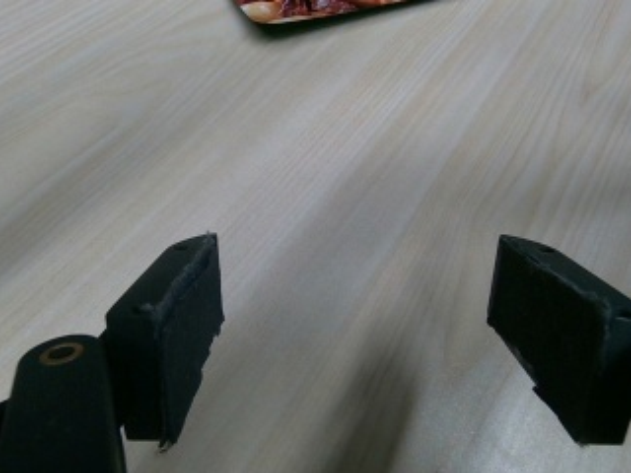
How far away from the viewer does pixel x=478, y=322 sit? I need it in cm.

Maybe 14.0 cm.

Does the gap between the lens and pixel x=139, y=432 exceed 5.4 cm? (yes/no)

yes

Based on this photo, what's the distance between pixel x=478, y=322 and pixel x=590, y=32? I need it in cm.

Around 19.0 cm, point to point.

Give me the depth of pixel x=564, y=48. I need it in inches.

It's roughly 8.6 in from the lens.

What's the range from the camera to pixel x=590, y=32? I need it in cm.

Roughly 22.8 cm.

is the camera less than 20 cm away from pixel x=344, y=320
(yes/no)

yes

